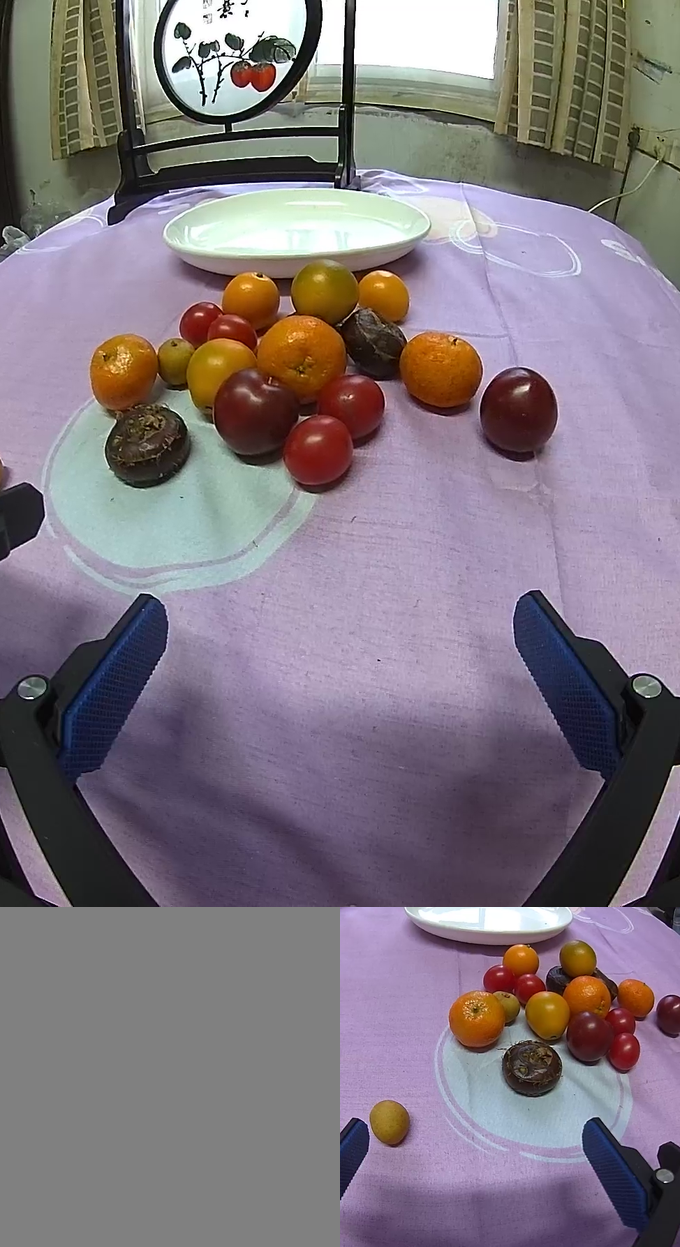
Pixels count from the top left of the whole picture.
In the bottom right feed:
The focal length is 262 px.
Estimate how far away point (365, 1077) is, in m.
0.185
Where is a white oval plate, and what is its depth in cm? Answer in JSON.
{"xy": [488, 914], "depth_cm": 38.0}
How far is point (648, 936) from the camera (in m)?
0.381
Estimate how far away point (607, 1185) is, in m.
0.081
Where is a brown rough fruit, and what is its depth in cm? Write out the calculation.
Position in the image: (532, 1067)
Edge pixels: (502, 1069), (562, 1069)
Size in pixels = 562 − 502 = 60 px
True size ≈ 4.2 cm
Distance = focal length × true size ÷ size in pixels = 262 × 4.2 ÷ 60 = 18.3 cm
